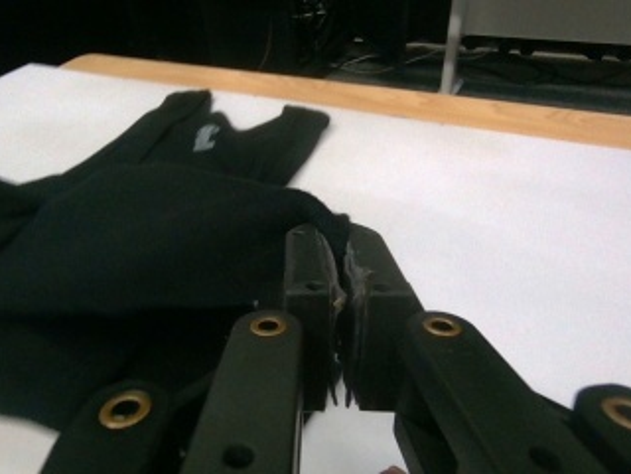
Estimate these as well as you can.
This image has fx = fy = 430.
Distance of the surface at (602, 170) from the lens? Round it.

13 in.

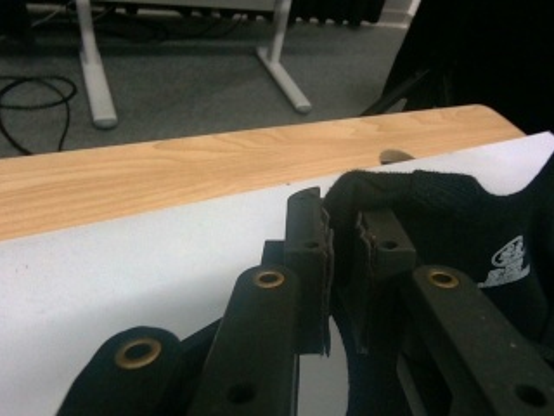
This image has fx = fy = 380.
Distance of the surface at (317, 307) from the lens? Round it.

3 in.

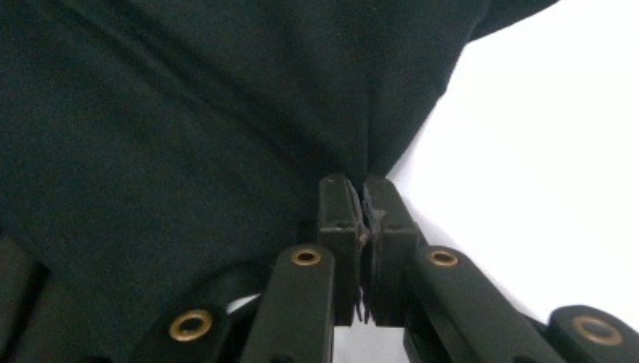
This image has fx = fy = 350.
Distance of the surface at (42, 73) from the lens? Round it.

6 in.

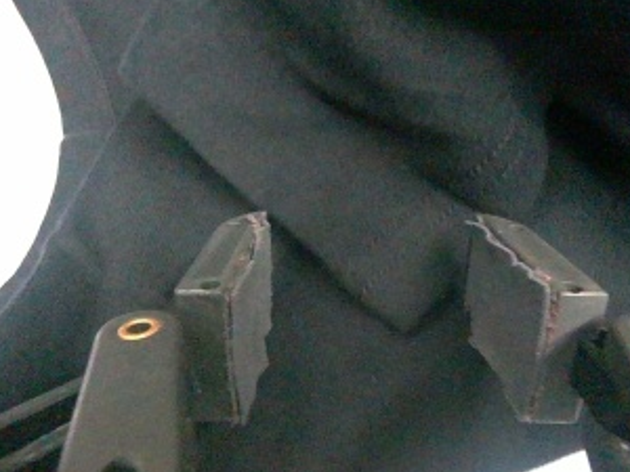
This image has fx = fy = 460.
Distance of the surface at (337, 105) from the lens? Round it.

5 in.

